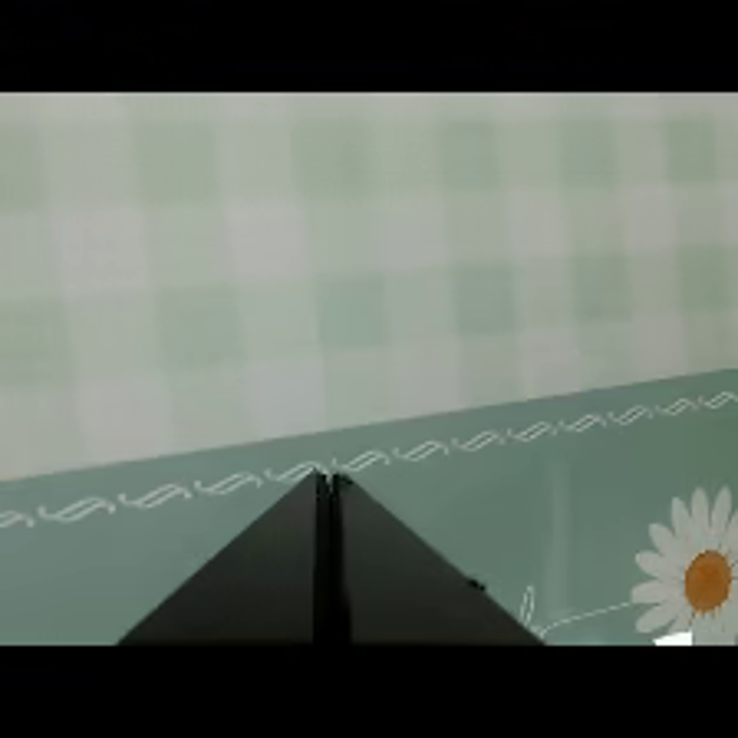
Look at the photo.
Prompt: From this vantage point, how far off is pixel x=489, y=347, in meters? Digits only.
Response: 0.430

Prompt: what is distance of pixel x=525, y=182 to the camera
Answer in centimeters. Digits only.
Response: 43.8

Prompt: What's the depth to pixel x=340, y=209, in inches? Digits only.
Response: 15.7

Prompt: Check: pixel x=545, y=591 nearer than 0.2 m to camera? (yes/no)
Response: No.

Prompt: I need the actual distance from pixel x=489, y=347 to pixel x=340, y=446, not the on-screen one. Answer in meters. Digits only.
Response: 0.100

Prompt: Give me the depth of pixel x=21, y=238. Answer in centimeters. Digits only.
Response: 34.3

